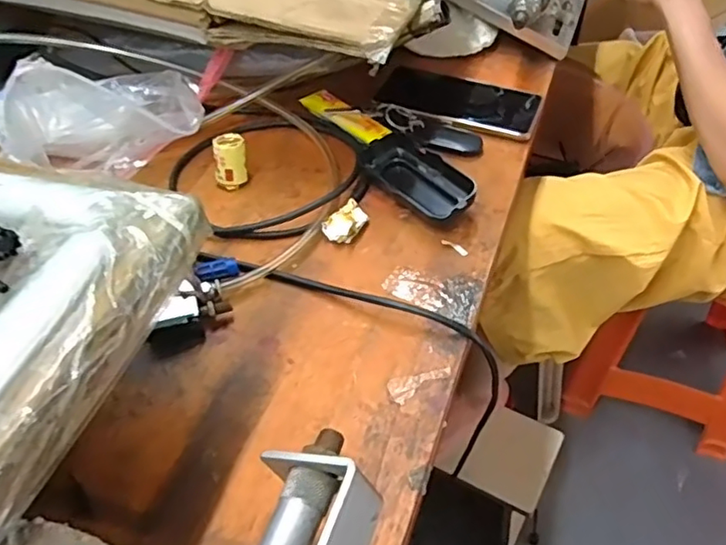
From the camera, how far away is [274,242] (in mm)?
491

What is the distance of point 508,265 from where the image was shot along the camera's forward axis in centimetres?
61.2

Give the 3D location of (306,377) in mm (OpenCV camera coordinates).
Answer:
(-35, 70, 406)

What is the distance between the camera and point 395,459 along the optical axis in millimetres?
362

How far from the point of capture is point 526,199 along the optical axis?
61.0 cm

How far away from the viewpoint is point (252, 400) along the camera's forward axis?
399 millimetres

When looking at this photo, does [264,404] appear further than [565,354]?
No

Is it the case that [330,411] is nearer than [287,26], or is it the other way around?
[330,411]

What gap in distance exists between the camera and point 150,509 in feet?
1.177

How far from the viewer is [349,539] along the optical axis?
265 mm

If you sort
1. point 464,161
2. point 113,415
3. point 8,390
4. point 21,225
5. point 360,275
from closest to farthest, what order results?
1. point 8,390
2. point 21,225
3. point 113,415
4. point 360,275
5. point 464,161

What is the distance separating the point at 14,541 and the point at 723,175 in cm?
65.1

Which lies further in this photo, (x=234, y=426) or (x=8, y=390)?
(x=234, y=426)

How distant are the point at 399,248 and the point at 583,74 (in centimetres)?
65.2

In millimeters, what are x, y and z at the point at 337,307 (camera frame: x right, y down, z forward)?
(-17, 26, 443)

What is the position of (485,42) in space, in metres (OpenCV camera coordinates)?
(0.141, -0.260, 0.665)

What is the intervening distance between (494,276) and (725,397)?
61.9cm

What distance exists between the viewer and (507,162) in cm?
54.5

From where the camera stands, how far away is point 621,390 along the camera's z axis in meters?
1.028

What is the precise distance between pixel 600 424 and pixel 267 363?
86.2 centimetres

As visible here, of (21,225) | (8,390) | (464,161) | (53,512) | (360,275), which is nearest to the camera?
(8,390)

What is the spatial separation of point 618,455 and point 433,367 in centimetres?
82.2

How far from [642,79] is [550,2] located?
343 mm
